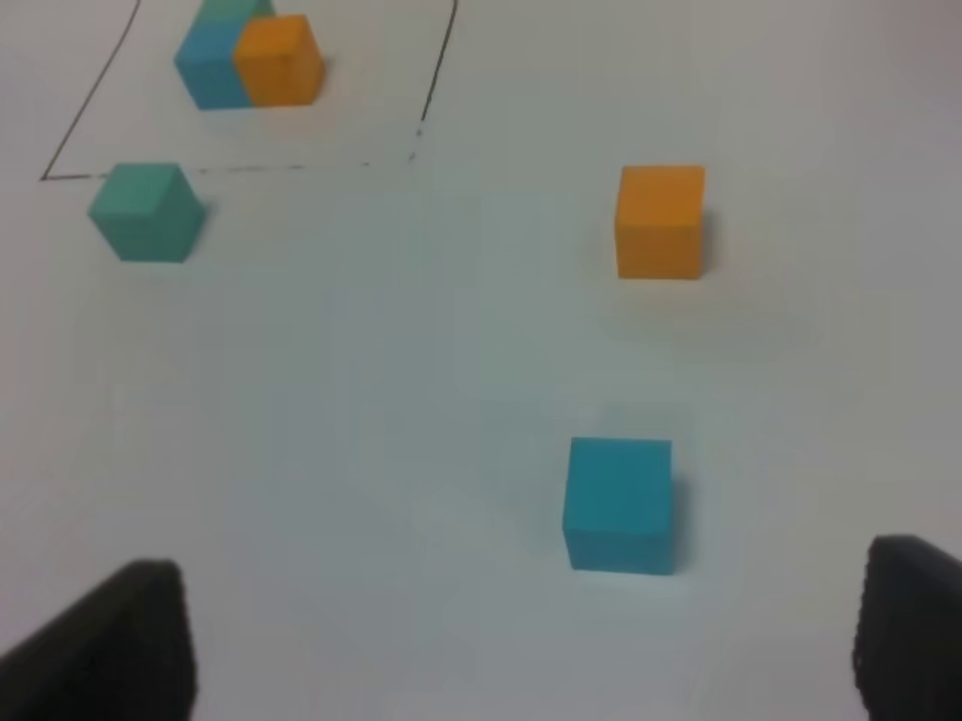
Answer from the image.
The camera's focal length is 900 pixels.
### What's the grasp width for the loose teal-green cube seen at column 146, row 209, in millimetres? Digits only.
66

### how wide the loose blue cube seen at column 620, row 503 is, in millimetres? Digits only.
42

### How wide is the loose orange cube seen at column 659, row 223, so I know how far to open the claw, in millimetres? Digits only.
41

